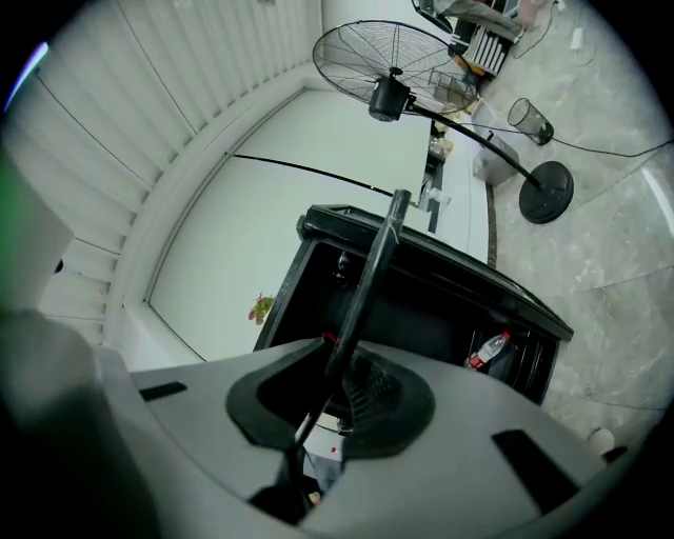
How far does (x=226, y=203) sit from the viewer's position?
1.187 meters

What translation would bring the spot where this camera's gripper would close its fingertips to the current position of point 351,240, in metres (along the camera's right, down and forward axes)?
(0.035, -0.104, 0.214)

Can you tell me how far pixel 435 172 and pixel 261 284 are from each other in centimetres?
208.0

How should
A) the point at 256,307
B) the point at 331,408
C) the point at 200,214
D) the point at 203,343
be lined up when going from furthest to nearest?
1. the point at 200,214
2. the point at 203,343
3. the point at 256,307
4. the point at 331,408

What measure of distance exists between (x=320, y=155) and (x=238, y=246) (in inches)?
42.30

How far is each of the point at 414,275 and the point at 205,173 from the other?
2.082m

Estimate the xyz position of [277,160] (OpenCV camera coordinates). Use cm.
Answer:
(-56.6, -99.2, 128.9)

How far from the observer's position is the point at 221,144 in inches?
49.62

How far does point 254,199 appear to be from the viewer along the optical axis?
1.183 meters

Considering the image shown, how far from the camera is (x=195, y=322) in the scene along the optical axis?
954 millimetres

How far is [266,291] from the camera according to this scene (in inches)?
39.55

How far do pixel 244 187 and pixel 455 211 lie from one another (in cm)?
178.3

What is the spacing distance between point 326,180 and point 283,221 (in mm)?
496

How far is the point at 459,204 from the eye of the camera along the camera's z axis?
101.6 centimetres

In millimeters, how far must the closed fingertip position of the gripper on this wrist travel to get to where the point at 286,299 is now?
251

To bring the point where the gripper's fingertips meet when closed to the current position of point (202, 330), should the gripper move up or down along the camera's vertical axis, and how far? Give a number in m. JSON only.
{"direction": "down", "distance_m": 0.439}

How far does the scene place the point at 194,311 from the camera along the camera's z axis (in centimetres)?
97.3

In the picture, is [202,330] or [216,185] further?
[216,185]

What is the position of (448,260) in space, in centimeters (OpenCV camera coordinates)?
(22.5, -1.0, 28.5)

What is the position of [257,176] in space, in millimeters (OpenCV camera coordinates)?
(-730, -815, 1250)

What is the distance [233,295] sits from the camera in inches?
39.33

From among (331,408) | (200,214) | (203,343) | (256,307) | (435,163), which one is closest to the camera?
(331,408)

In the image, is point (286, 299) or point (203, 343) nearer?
point (286, 299)

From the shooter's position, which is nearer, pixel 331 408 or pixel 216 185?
pixel 331 408

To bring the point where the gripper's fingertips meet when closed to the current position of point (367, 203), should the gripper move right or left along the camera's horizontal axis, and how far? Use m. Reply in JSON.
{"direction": "right", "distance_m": 0.233}

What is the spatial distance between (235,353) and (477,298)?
1.325 meters

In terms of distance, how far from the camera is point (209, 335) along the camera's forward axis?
936mm
